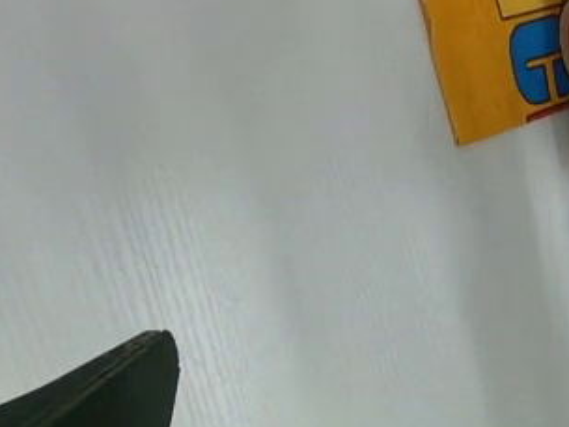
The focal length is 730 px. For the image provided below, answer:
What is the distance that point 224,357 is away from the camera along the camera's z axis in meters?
0.377

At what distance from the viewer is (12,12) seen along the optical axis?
13.33 inches

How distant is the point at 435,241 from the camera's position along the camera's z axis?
45.0 cm

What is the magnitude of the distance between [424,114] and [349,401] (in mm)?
181

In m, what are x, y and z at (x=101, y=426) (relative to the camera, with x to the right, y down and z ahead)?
(-0.028, 0.033, 0.114)

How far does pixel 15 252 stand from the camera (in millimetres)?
334

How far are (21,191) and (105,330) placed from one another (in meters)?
0.073

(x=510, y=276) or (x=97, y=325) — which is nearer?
(x=97, y=325)

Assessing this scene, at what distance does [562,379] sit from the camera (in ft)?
1.659

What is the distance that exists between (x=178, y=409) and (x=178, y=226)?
0.090m

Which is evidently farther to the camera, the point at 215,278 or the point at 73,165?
the point at 215,278

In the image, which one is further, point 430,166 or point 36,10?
point 430,166

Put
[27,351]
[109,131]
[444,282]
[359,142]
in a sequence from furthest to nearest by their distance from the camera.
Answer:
[444,282]
[359,142]
[109,131]
[27,351]

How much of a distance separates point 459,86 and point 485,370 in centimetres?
18.7

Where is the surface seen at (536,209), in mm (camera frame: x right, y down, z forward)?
(177, -3, 497)

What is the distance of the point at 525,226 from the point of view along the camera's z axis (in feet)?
1.611

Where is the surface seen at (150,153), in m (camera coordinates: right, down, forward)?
(-0.064, -0.028, 0.365)

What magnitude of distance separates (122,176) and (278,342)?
0.118 m

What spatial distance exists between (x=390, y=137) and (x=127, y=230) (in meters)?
0.168

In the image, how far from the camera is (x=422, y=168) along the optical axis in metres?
0.447

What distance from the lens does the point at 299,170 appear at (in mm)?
404

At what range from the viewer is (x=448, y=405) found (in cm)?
44.9

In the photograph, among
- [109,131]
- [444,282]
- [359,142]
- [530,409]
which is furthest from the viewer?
[530,409]
